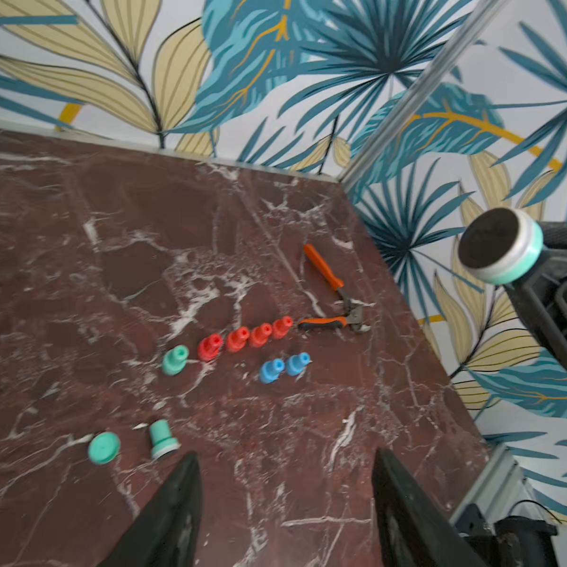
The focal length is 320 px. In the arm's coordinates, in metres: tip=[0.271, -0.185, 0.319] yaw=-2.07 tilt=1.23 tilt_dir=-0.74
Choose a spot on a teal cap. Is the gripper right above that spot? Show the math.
Teal cap: pixel (103, 450)
Where the gripper would land: (100, 529)
Error right in the image ≈ -0.018 m
Error up in the image ≈ 0.060 m
Image right, in the arm's axes = (cos(yaw), sin(yaw)) = (cos(-2.07), sin(-2.07)) = (-0.479, -0.878)
Image up, in the arm's axes = (-sin(yaw), cos(yaw)) = (0.878, -0.479)
Move = error right × image right + error up × image up = -0.018 × (-0.479, -0.878) + 0.060 × (0.878, -0.479) = (0.061, -0.013) m
New position = tip + move = (0.271, -0.185) + (0.061, -0.013) = (0.332, -0.198) m
Distance to move = √(0.061² + (-0.013)²) = 0.062 m
Lined up (within 0.02 m)? 0.062 ≥ 0.02, so no
